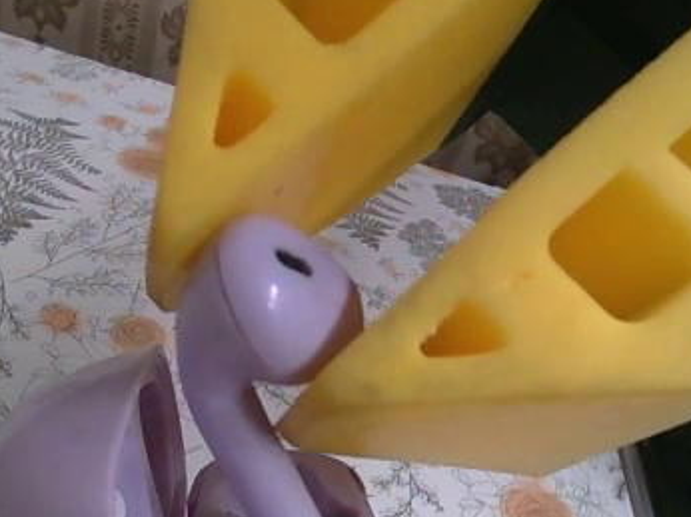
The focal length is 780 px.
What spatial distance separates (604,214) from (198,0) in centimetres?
3.9

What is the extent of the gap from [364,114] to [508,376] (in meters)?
0.027

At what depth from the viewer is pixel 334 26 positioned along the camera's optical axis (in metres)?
0.078

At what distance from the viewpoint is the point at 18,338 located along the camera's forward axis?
0.351 metres

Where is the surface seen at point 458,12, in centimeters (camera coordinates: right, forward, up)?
(0.9, 7.0, 2.1)

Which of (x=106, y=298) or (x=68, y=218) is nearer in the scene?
(x=106, y=298)

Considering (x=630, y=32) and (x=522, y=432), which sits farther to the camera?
(x=630, y=32)

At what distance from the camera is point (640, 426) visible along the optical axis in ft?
0.229

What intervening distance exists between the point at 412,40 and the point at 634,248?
0.026 m

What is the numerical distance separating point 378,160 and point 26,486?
5.5cm

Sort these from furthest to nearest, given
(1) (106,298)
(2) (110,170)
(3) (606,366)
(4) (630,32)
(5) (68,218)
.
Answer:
(2) (110,170) → (5) (68,218) → (1) (106,298) → (4) (630,32) → (3) (606,366)

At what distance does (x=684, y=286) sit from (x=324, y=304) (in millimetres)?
30

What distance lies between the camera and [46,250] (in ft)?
1.350

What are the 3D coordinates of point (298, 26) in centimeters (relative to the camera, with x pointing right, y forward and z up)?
(-0.4, 6.8, 1.9)

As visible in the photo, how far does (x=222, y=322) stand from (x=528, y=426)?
0.028m

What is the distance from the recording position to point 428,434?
69mm

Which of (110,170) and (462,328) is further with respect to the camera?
(110,170)

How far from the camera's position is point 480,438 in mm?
71

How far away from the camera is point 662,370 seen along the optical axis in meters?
0.062

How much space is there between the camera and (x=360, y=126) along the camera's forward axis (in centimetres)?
7.5

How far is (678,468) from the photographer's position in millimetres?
408

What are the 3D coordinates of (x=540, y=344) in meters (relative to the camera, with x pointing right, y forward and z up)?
(0.015, 0.062, -0.007)

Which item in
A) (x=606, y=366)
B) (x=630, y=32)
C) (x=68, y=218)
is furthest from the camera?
(x=68, y=218)
